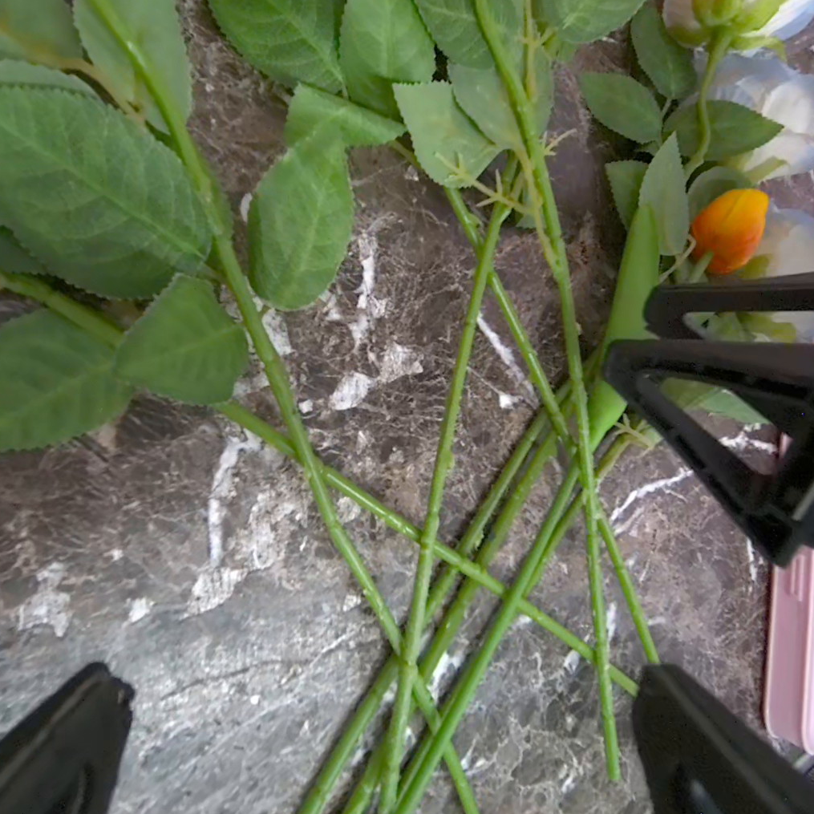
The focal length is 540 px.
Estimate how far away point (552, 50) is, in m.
0.207
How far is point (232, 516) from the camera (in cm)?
17.7
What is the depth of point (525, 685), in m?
0.247
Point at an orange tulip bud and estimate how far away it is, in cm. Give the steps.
Position in the image: (727, 228)
Edge pixels: (715, 199), (752, 255)
Span in the image = sqrt((752 - 715)^2 + (255 - 199)^2) = 67 px
Real span ≈ 3.3 cm
Depth = focal length * real span / span in the image = 540 * 3.3 / 67 = 26.6 cm
